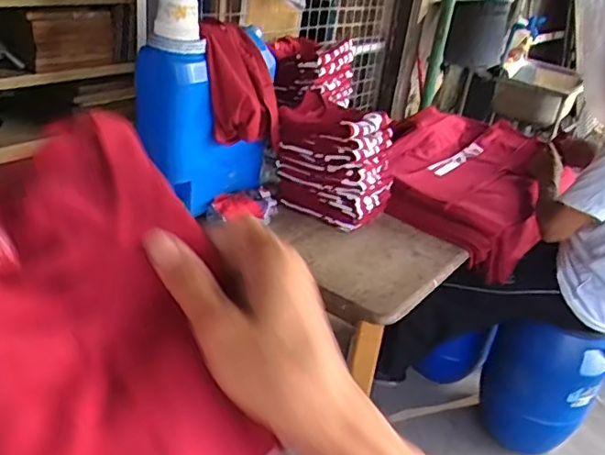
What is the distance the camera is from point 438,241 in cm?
141.4

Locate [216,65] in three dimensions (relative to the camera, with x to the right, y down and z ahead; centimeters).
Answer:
(-17.7, -33.5, 121.3)

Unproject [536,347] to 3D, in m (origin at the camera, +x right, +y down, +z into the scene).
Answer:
(0.616, 0.314, 1.540)

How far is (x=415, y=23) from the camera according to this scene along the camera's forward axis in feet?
7.221

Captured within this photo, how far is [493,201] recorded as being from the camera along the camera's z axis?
58.96 inches

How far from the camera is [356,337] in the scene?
118.0 cm

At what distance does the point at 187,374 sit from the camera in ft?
0.873

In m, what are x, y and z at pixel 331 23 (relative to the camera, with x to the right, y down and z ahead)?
(0.100, -0.709, 2.036)

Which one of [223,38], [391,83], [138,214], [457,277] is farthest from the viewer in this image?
[391,83]

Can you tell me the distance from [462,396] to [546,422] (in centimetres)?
33.1

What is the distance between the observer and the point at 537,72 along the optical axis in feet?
8.538

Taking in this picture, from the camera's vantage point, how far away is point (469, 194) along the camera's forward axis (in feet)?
4.983

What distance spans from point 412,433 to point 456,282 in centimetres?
45.3

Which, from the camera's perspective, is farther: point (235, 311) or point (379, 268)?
point (379, 268)

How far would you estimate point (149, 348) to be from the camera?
271mm

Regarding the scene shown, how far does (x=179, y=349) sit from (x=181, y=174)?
3.363 ft

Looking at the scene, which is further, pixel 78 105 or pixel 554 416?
pixel 78 105

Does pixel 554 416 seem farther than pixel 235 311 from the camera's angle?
Yes

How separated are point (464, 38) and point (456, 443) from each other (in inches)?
62.72

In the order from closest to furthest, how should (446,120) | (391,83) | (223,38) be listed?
(223,38), (446,120), (391,83)

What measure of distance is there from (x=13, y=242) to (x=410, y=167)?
1532 mm

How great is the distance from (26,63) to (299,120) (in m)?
1.592

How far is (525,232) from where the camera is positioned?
148.5cm
